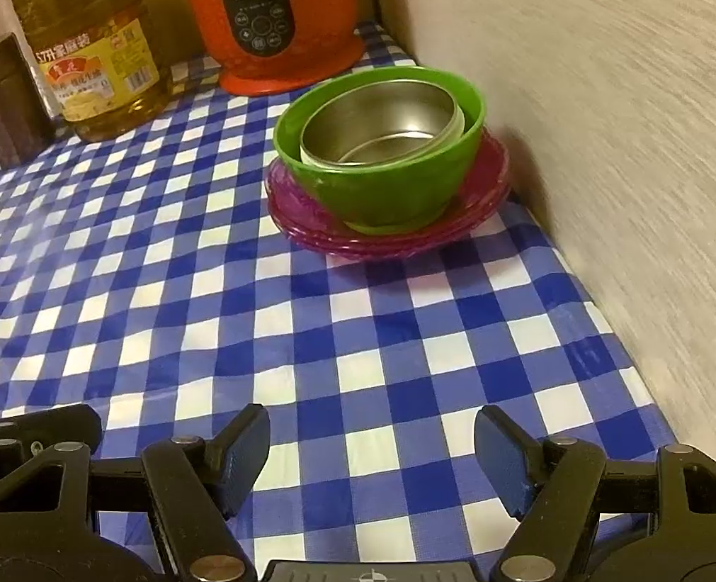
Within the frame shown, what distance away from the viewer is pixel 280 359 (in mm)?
368

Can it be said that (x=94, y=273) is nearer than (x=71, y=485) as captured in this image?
No

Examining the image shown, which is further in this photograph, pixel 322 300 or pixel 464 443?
pixel 322 300

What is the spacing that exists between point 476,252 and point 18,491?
14.81 inches

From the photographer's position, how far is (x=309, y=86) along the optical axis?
0.675 metres

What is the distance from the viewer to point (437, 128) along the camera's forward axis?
40.5 centimetres

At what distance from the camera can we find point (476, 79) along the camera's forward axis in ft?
1.613

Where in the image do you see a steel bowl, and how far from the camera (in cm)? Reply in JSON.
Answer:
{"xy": [381, 129], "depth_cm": 42.5}

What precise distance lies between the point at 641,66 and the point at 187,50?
31.03 inches

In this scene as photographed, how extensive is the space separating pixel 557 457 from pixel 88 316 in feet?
1.453

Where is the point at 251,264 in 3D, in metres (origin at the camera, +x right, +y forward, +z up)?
(-0.091, 0.446, 0.022)

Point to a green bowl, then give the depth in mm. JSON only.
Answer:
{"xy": [395, 182], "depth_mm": 339}

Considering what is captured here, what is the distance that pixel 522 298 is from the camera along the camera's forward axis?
370mm

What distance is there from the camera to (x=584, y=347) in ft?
1.082

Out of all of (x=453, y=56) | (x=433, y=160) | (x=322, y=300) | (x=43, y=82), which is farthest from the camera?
(x=43, y=82)

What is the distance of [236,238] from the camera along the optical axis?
18.61 inches

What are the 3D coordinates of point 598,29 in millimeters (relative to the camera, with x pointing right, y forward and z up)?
(141, 263, 154)

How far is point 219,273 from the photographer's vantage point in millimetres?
443

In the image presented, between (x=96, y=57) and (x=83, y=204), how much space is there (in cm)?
20.9
